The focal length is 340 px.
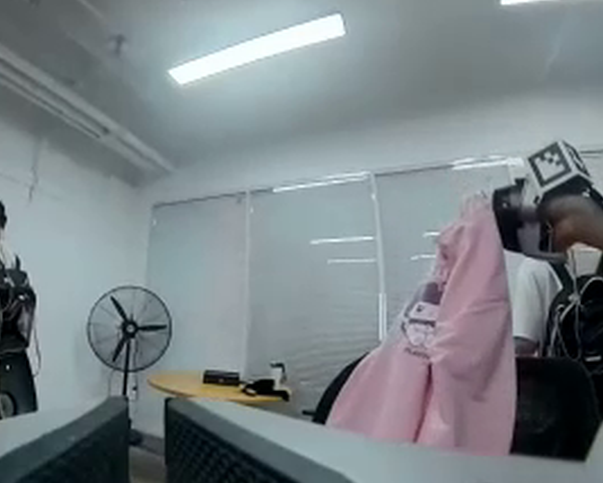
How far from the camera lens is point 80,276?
2.682 metres

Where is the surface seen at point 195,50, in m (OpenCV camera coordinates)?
(-0.939, -1.962, 3.109)

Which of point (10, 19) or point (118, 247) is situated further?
point (118, 247)

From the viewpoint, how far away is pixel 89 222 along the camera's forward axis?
2.850m

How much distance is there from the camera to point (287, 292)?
3008 millimetres

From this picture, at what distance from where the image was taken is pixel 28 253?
213.2cm

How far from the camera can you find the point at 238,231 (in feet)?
10.653

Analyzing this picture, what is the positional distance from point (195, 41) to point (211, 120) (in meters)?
0.901

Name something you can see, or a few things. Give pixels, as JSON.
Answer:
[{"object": "clothing", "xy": [452, 350]}]

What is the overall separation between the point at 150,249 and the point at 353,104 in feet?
8.313

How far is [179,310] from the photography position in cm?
315.9

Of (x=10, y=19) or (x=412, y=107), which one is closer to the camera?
(x=10, y=19)

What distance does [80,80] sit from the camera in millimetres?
2525

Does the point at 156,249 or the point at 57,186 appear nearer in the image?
the point at 57,186

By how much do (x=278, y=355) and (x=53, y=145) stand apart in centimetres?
278.2

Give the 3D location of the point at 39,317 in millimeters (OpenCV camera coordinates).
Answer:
(-2080, 672, 2197)

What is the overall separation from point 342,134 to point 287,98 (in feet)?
2.346

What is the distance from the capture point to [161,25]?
8.937 feet
